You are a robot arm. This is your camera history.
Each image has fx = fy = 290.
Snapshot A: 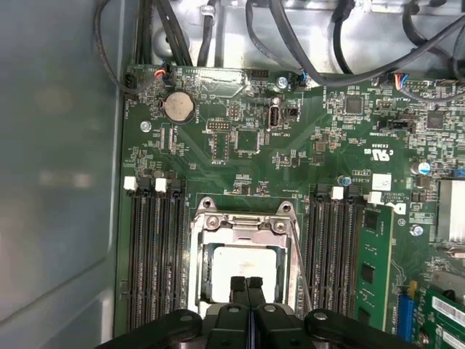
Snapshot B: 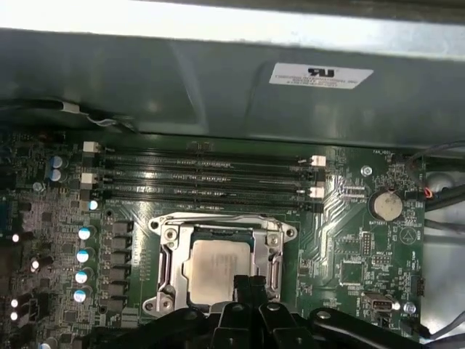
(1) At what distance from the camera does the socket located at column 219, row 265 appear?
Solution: About 0.191 m
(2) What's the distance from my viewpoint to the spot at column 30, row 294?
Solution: About 0.194 m
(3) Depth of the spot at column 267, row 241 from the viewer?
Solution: About 0.195 m
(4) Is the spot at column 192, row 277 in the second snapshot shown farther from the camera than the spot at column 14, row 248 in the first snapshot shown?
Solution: Yes
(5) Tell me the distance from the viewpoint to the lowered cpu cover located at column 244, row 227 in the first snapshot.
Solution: About 0.197 m
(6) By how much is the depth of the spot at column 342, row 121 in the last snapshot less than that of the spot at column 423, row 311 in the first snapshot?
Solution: 0.038 m
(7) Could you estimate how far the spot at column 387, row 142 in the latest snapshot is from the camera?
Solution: About 0.181 m
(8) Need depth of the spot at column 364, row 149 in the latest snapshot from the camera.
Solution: About 0.197 m
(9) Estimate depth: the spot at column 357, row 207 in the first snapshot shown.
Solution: About 0.197 m
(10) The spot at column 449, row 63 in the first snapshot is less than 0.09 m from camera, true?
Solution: No
